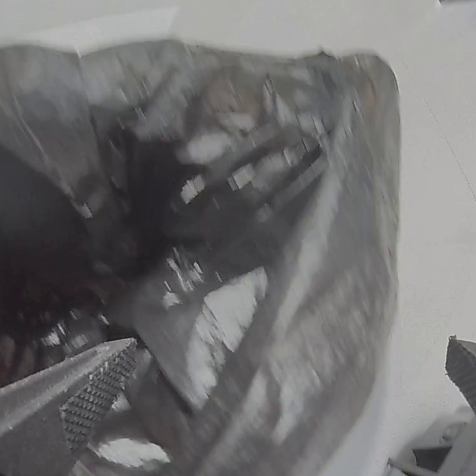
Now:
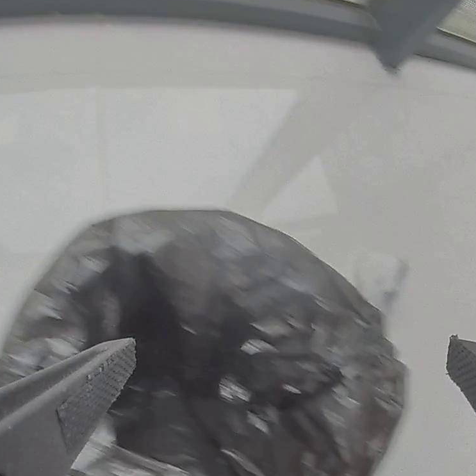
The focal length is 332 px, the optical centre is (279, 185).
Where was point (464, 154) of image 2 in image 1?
[379, 21]
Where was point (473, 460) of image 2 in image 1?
[452, 323]
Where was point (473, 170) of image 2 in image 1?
[391, 37]
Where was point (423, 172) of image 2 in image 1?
[343, 40]
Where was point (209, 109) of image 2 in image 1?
out of view
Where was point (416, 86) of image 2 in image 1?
out of view
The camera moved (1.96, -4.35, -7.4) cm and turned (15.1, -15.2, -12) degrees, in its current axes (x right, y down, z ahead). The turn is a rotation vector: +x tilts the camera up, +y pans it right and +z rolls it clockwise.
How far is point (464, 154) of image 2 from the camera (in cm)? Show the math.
In image 1: (379, 21)
Lens distortion: too large to triangulate
Depth ~ 77.0 cm
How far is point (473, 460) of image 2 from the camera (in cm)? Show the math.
In image 1: (452, 323)
Lens distortion: too large to triangulate
Depth ~ 43.0 cm
